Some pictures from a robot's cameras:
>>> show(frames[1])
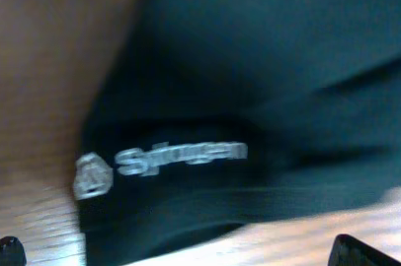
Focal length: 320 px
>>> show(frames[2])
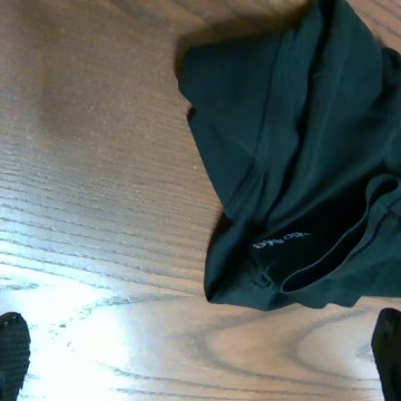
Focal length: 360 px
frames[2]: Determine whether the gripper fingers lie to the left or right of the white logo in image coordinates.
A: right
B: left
B
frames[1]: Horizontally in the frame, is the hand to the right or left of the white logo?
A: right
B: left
A
